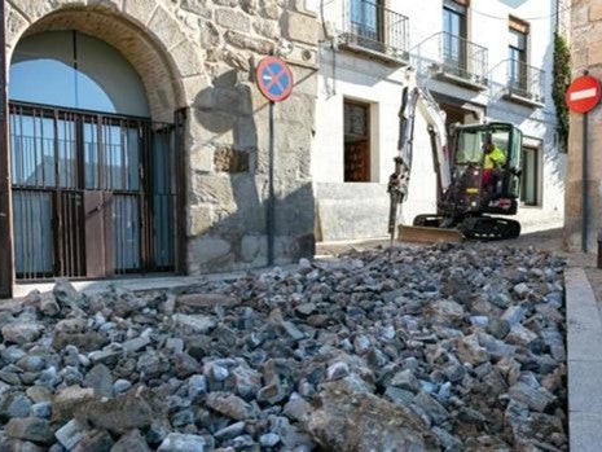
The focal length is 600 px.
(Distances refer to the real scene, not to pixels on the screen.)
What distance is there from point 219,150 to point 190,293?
2.08 m

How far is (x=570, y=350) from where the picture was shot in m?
3.07

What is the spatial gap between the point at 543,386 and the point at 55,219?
484 cm

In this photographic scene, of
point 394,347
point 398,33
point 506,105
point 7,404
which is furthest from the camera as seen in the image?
point 506,105

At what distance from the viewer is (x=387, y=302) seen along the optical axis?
15.5 feet

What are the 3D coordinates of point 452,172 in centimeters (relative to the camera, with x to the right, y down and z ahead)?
(314, -110, 1227)

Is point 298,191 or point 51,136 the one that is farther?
point 298,191

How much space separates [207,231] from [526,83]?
1477 cm

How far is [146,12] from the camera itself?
6.05m

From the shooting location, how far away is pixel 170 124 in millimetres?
6575

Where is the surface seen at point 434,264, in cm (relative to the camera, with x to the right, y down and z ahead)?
(155, 45, 688)

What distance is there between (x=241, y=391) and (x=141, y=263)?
4161 millimetres

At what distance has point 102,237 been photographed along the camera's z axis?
242 inches

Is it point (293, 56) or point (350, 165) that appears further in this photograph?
point (350, 165)

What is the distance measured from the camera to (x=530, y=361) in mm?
3069

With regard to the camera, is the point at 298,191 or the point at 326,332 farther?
the point at 298,191

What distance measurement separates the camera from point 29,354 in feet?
10.6

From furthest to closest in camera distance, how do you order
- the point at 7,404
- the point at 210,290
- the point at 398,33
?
the point at 398,33 > the point at 210,290 > the point at 7,404

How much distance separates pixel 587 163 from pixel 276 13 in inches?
188

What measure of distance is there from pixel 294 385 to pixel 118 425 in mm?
871

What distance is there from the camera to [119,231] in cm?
639

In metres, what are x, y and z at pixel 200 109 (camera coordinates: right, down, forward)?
(-1.09, -1.26, 6.49)

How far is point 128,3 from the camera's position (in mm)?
5900
